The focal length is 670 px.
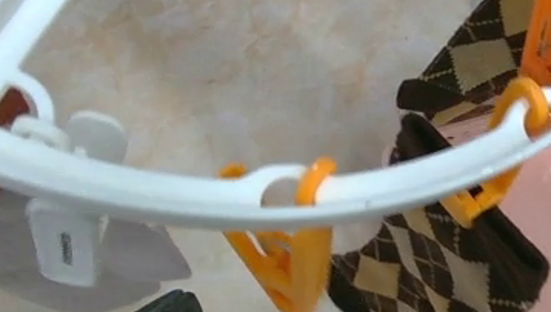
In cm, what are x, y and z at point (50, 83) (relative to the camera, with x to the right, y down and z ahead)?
(-18.4, -5.8, 60.2)

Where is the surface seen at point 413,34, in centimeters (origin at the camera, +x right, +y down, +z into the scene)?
(12.9, -11.2, 61.7)

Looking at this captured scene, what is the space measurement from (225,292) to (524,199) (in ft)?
0.844

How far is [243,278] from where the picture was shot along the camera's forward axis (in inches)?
20.41

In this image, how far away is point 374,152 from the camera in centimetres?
56.5

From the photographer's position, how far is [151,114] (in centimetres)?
58.6

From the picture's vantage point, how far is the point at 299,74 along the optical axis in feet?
1.972

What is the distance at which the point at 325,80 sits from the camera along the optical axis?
0.597m

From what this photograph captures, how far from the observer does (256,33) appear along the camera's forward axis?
62.1 centimetres

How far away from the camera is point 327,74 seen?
1.970 feet

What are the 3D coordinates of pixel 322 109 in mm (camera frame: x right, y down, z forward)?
(43, -39, 585)

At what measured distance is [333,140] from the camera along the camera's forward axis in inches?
22.47

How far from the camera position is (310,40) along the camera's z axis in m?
0.616
